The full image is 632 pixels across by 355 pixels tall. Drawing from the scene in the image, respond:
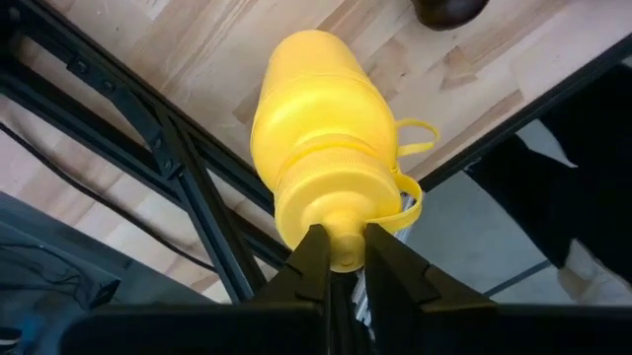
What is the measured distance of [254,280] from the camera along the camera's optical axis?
0.220 m

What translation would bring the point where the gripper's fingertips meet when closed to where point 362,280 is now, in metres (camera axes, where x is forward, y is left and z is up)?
(0.207, -0.034, -0.080)

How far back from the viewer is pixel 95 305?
1.266 metres

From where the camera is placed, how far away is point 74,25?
23.7 centimetres

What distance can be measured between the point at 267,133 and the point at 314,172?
0.147ft

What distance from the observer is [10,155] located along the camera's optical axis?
289mm

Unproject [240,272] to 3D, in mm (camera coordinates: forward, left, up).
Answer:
(217, 53, -63)

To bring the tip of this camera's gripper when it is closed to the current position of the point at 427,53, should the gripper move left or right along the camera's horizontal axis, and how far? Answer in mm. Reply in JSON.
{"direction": "right", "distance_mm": 82}

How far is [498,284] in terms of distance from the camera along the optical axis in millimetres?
1875

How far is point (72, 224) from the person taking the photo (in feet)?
1.114

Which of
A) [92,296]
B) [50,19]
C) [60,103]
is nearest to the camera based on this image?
[50,19]

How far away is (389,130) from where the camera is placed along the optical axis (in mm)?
145

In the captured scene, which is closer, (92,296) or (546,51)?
(546,51)

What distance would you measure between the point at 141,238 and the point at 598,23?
1.592 ft

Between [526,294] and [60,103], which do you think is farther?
[526,294]

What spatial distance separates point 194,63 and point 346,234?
223mm

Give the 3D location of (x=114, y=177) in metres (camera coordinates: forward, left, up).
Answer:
(0.310, 0.200, 0.003)

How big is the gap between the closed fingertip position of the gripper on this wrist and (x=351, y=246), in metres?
0.006

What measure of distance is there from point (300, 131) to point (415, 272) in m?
0.083

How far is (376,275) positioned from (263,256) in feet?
0.962

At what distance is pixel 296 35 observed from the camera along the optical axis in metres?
0.229

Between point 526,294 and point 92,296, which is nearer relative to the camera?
point 92,296

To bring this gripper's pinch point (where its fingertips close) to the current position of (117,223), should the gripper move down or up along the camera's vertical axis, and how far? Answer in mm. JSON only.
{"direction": "down", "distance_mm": 27}

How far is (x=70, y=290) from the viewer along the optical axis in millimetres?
1298

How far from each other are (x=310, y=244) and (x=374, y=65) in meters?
0.224

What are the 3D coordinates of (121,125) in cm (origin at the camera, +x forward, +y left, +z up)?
(28.0, 17.4, 4.8)

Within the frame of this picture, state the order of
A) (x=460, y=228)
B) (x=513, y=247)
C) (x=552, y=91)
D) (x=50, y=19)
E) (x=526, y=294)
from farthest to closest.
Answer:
(x=526, y=294), (x=513, y=247), (x=460, y=228), (x=552, y=91), (x=50, y=19)
